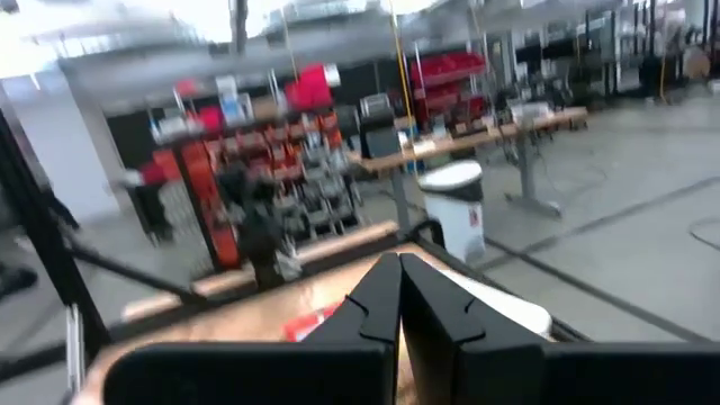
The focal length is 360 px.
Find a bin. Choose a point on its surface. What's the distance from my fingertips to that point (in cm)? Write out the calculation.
Where the fingertips would meet: at (397, 266), depth ~ 10.9 cm
Bin: at (451, 185), depth ~ 234.9 cm
Forward = object depth - fingertip depth = 234.9 - 10.9 = 224.0 cm
Right of the fingertips ~ 57.0 cm
Down from the fingertips ~ -14.5 cm
Total distance = sqrt(forward**2 + right**2 + down**2) = sqrt(224.0**2 + 57.0**2 + (-14.5)**2) = 231.6 cm
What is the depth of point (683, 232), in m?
2.287
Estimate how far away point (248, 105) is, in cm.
235.4
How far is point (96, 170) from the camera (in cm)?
451.7
